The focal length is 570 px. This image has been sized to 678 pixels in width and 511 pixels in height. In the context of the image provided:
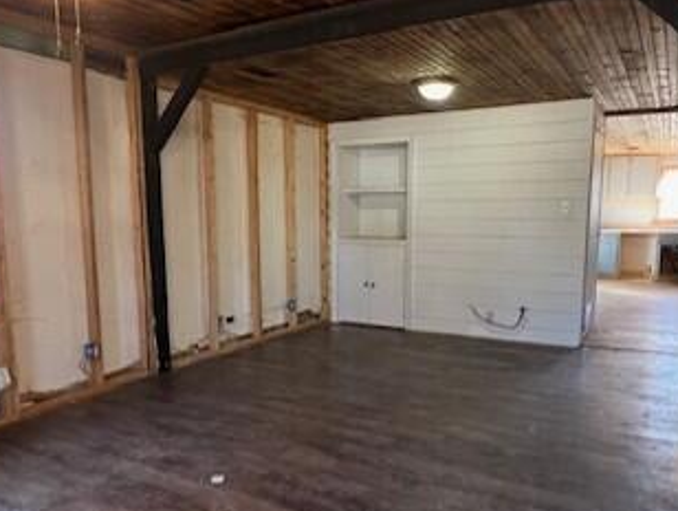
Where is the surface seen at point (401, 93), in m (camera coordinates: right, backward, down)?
(0.63, -5.66, -1.54)

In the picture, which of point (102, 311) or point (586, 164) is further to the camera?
point (586, 164)

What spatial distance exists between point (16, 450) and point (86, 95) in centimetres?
254

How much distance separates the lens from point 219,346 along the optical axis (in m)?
5.65

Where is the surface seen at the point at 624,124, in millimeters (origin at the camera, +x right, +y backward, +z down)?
(3835, -7652, -1714)

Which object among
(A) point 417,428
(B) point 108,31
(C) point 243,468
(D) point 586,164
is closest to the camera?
(C) point 243,468

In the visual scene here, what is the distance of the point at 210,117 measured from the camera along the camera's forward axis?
17.9 feet

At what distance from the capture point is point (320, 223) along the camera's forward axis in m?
7.18

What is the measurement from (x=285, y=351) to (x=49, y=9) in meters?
3.40

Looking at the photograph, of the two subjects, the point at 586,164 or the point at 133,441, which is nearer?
the point at 133,441

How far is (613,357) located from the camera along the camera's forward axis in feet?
17.0

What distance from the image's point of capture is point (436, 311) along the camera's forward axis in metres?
6.57

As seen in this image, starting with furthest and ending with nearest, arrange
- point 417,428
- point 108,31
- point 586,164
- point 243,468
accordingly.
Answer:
point 586,164 → point 108,31 → point 417,428 → point 243,468

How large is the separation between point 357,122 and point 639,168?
7009mm

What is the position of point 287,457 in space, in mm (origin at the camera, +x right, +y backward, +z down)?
(-285, -3134, 1148)

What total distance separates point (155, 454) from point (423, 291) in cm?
406

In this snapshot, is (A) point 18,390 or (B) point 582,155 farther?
(B) point 582,155

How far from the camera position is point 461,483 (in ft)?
9.15

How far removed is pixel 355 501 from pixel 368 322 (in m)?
4.47

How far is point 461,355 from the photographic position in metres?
5.42

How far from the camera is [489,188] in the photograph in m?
6.18

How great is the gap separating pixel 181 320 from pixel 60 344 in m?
1.25

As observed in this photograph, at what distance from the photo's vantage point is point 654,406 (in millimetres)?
3858
